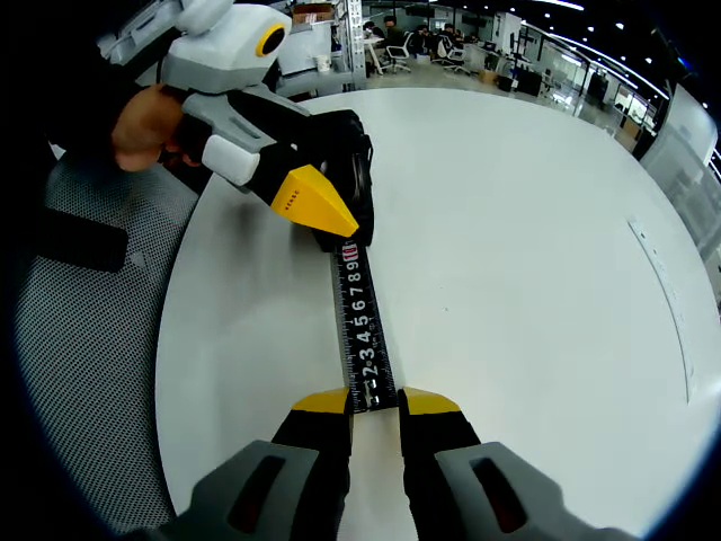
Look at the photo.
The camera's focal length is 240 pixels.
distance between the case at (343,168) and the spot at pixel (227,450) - 0.202 meters
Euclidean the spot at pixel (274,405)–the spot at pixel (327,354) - 0.048 meters
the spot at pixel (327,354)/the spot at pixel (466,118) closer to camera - the spot at pixel (327,354)
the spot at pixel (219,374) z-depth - 0.134 meters
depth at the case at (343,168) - 0.140 meters
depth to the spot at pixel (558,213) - 0.191 meters
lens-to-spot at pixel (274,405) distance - 0.124 meters
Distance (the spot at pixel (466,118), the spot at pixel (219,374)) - 0.449 meters
